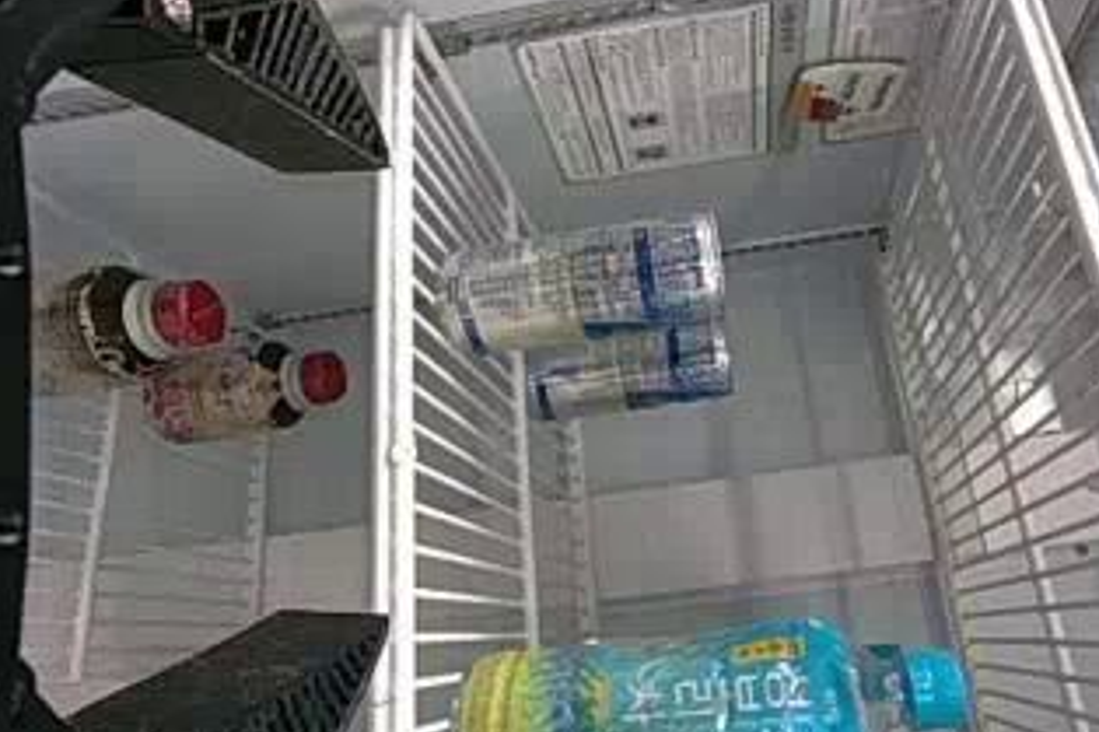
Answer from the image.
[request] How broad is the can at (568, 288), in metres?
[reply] 0.051 m.
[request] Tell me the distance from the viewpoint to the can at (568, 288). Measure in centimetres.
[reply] 35.0 cm.
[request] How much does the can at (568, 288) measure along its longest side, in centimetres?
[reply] 13.2 cm.
